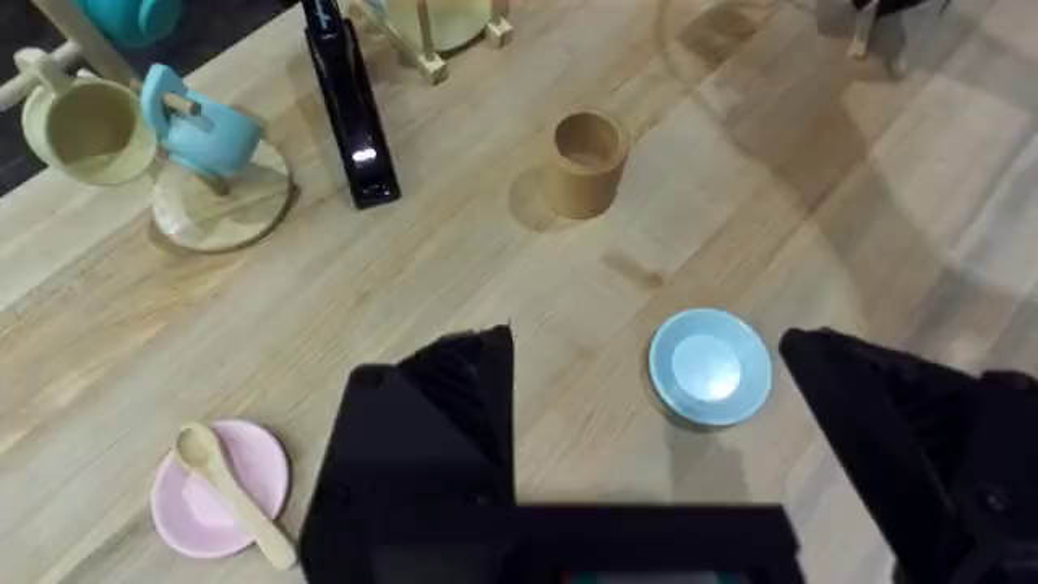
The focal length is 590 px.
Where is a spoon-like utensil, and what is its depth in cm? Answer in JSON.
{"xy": [227, 487], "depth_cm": 34.4}
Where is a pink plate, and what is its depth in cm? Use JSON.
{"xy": [177, 508], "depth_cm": 34.9}
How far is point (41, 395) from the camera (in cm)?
38.3
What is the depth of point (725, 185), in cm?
45.3
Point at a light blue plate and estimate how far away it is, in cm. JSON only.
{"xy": [711, 365], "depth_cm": 39.2}
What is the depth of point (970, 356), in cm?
40.1
